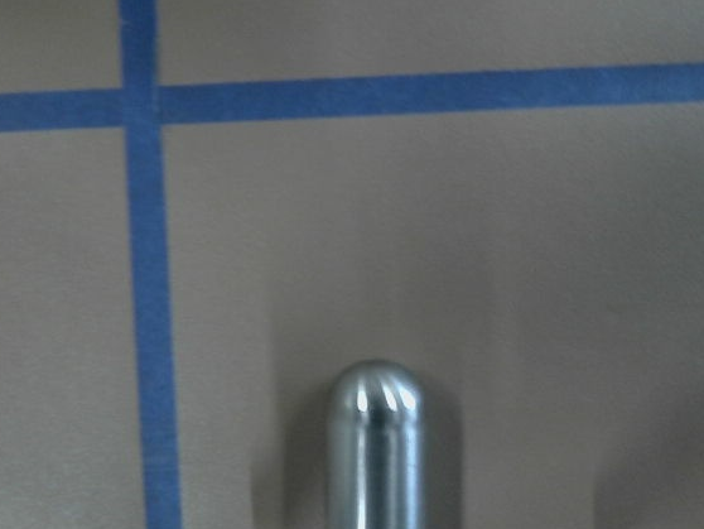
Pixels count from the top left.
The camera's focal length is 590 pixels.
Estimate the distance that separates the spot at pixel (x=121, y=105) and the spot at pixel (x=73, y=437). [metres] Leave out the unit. 0.089
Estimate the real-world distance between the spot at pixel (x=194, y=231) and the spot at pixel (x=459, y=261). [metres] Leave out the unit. 0.069
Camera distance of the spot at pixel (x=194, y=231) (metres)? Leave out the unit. 0.153
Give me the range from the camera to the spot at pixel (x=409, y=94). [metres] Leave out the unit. 0.150
